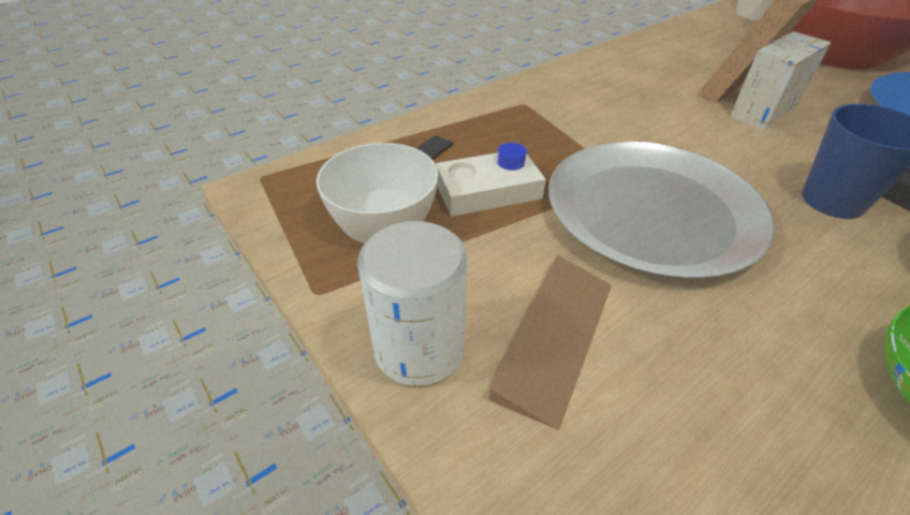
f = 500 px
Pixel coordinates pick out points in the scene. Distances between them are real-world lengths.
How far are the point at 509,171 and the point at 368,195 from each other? Approximately 156mm.
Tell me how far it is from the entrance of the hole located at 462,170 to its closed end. Approximately 8mm.
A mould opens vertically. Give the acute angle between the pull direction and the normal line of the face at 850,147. Approximately 82 degrees.
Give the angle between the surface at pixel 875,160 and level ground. Approximately 82 degrees.
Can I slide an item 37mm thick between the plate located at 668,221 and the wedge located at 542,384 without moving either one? No.
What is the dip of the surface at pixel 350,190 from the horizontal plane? Approximately 68 degrees.
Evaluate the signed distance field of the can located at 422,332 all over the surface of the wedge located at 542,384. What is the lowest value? Approximately 32mm.
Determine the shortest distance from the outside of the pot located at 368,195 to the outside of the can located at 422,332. Approximately 78mm.
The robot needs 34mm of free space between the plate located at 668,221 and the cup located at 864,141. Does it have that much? Yes.
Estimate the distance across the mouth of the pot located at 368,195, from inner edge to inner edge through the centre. Approximately 114mm.
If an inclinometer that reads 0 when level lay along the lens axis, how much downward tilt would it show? Approximately 44 degrees.
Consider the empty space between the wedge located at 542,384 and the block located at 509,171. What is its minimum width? Approximately 100mm.
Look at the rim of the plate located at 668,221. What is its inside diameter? Approximately 222mm.
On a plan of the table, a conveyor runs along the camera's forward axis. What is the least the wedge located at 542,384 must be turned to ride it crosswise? Approximately 64 degrees.
